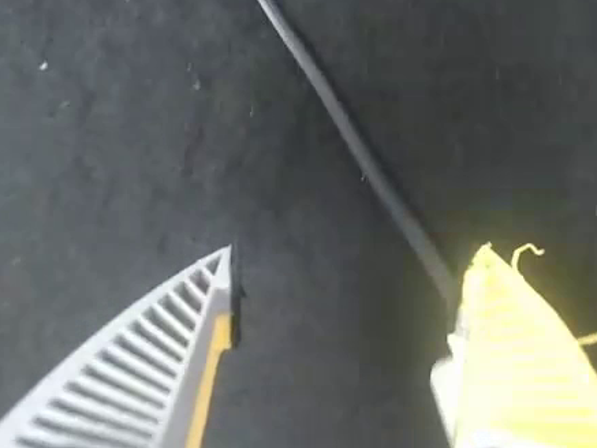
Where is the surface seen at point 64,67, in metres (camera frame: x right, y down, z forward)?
(-0.065, -0.043, 0.170)

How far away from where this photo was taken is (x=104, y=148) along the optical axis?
171mm

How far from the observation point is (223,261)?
0.122 m

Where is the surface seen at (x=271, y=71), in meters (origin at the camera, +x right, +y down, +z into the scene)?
(-0.008, -0.043, 0.172)

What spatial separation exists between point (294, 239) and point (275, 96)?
4.0 centimetres

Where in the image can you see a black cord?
(329, 100)

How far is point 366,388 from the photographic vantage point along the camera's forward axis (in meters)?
0.174

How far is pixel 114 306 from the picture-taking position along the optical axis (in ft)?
0.563

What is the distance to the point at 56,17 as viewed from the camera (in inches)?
6.69

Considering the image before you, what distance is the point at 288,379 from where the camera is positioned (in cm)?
17.3

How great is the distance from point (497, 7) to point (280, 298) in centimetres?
10.2

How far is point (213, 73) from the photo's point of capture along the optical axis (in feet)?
0.562

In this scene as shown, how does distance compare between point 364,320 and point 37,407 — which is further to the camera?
point 364,320

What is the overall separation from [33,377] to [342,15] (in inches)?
5.12

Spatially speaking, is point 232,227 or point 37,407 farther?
point 232,227

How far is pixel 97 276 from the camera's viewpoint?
6.74 inches

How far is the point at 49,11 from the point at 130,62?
0.026 metres
